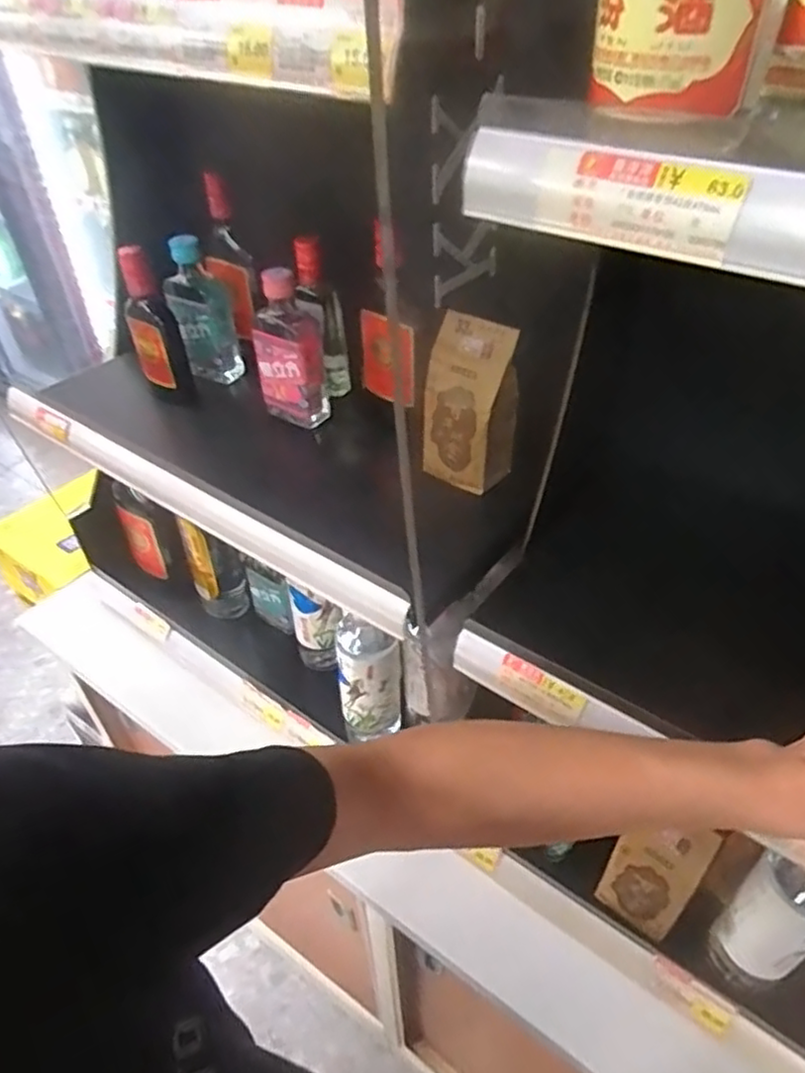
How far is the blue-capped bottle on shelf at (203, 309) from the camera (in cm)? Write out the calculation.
Edge pixels: (175, 235), (230, 385)
Real size ≈ 17.3 cm
Size in the image = √((230 − 175)² + (385 − 235)²) = 160 px
Focal length ≈ 670 px
Depth = focal length × real size ÷ size in the image = 670 × 17.3 ÷ 160 = 72.4 cm
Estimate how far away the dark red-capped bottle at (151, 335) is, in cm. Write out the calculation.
Edge pixels: (127, 245), (177, 404)
Real size ≈ 17.3 cm
Size in the image = √((177 − 127)² + (404 − 245)²) = 167 px
Depth = focal length × real size ÷ size in the image = 670 × 17.3 ÷ 167 = 69.4 cm
